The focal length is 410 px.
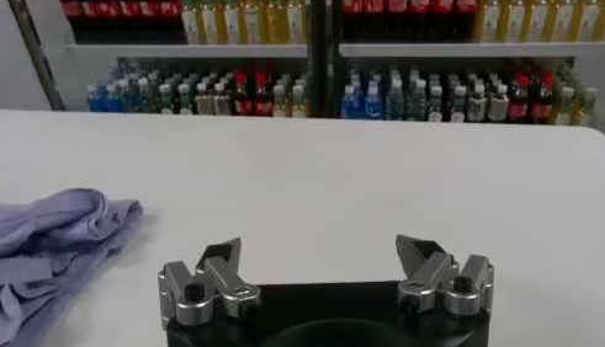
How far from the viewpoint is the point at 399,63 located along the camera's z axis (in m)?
1.568

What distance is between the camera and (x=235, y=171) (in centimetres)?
51.5

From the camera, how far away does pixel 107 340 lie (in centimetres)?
30.9

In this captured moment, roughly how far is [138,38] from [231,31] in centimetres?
34.1

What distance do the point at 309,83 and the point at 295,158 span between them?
869 mm

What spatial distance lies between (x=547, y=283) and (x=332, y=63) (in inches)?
43.78

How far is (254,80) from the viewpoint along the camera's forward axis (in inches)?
60.18

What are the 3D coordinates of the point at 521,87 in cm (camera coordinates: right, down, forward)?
(73.5, -28.7, 132.4)

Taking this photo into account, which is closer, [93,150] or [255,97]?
[93,150]

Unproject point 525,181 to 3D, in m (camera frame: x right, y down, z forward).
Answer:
(0.259, 0.009, 0.455)

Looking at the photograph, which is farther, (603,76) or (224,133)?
(603,76)

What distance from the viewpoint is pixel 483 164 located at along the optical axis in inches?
19.43

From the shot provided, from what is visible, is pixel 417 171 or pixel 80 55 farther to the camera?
pixel 80 55

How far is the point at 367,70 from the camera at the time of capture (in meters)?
1.589

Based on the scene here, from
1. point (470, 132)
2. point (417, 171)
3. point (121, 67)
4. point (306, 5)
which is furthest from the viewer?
point (121, 67)

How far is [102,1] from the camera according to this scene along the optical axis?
1441 millimetres

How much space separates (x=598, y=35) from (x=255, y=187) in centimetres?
130.9

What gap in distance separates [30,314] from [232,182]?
23.2cm

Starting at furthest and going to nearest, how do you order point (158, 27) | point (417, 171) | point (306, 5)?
point (158, 27) → point (306, 5) → point (417, 171)

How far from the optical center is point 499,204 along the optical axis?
1.380 feet

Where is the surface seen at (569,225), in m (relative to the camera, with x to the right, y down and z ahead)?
(0.264, 0.051, 0.383)

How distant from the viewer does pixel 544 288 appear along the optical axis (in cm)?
31.8

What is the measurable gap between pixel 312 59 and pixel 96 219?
1.039 m
